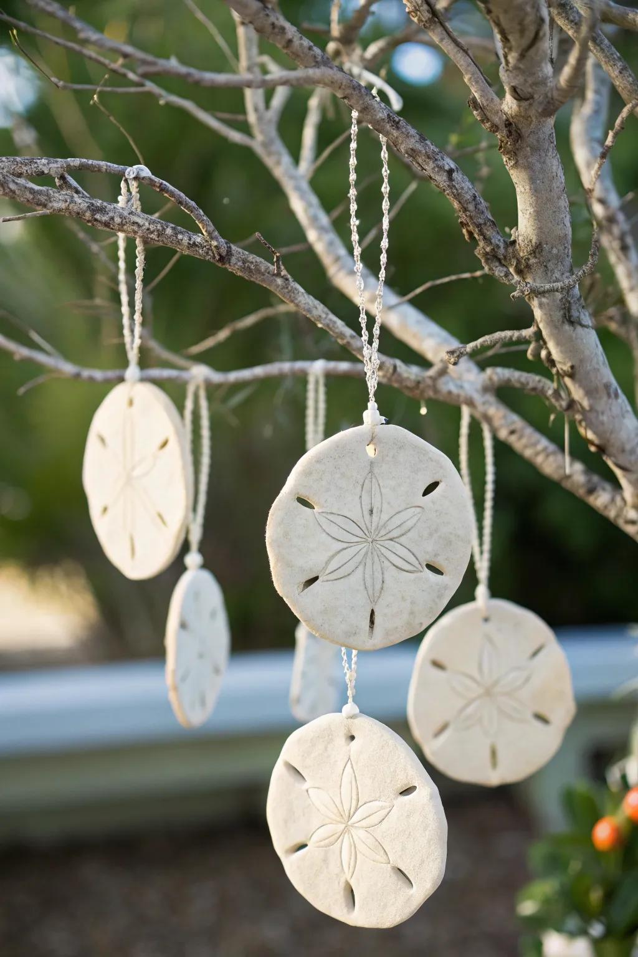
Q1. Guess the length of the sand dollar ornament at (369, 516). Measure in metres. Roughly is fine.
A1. 0.18 metres

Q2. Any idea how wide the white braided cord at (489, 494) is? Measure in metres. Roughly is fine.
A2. 0.01 metres

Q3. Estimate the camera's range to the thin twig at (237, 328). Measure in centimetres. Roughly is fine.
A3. 62 centimetres

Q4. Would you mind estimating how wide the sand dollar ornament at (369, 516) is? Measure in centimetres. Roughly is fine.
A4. 7 centimetres

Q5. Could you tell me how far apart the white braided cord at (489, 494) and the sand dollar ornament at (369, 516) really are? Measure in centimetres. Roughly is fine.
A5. 17 centimetres

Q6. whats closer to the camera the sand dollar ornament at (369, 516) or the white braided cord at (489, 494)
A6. the sand dollar ornament

